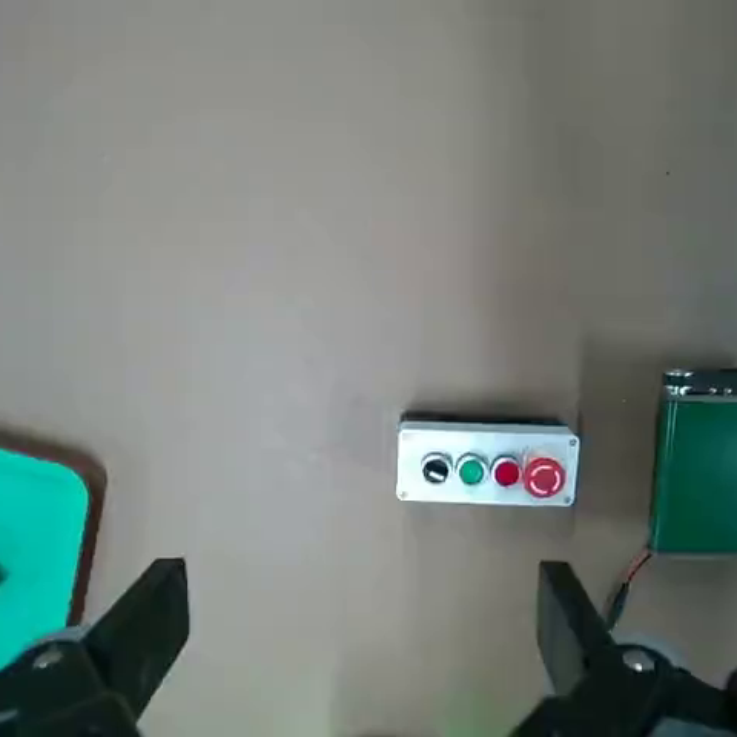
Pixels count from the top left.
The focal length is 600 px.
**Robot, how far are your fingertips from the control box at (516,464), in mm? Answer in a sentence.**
The Euclidean distance from the gripper fingertips to the control box at (516,464) is 419mm.

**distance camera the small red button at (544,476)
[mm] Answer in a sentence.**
As far as I can tell, the small red button at (544,476) is 548mm from the camera.

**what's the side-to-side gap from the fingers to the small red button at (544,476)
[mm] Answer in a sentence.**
The left-right offset of the small red button at (544,476) with respect to the end effector is 136mm to the right.

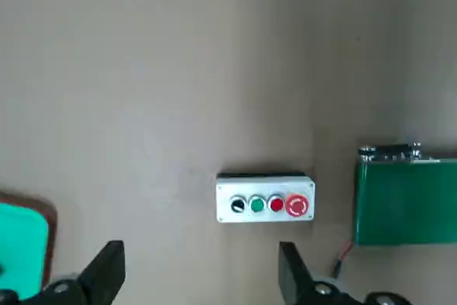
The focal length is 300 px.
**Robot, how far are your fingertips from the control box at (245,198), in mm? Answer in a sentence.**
The Euclidean distance from the gripper fingertips to the control box is 368mm.

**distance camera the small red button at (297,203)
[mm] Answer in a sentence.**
As far as I can tell, the small red button at (297,203) is 505mm from the camera.

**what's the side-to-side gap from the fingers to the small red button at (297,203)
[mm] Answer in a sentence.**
The left-right offset of the small red button at (297,203) with respect to the end effector is 135mm to the right.

